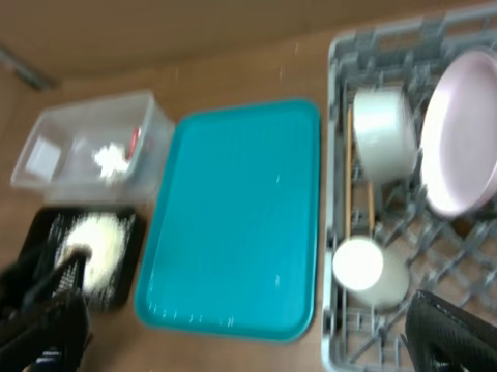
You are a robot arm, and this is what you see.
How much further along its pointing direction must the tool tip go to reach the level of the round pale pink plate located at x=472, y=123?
31.4 cm forward.
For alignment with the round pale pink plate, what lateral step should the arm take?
26.3 cm right, more or less.
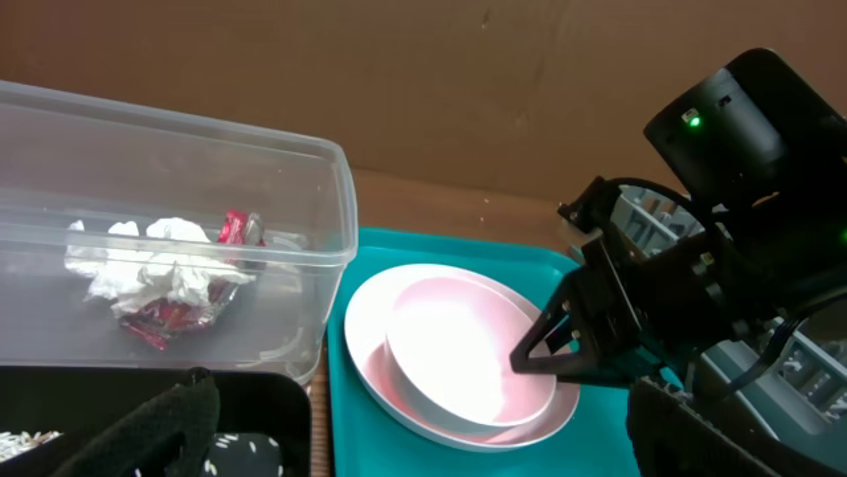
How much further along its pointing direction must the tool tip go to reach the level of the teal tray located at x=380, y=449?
10.6 cm forward.
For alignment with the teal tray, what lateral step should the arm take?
2.6 cm left, more or less.
